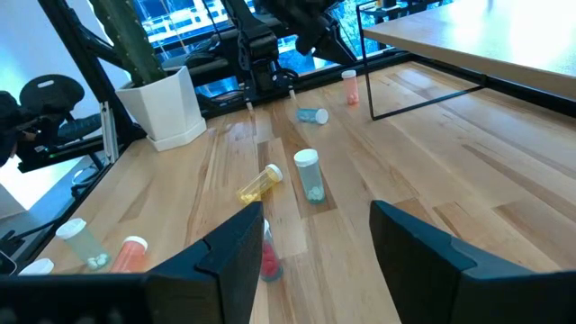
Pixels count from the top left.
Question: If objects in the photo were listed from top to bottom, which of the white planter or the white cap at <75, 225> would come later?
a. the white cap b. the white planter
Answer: a

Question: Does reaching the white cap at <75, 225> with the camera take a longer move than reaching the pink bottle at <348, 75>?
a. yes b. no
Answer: b

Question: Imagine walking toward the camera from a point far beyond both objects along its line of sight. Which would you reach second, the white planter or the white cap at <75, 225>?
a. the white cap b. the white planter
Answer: a

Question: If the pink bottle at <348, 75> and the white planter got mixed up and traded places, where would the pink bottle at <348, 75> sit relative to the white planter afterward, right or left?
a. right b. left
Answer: b

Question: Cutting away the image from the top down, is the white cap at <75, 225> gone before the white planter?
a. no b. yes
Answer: a

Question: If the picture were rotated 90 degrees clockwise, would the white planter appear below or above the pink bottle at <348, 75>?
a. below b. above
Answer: b

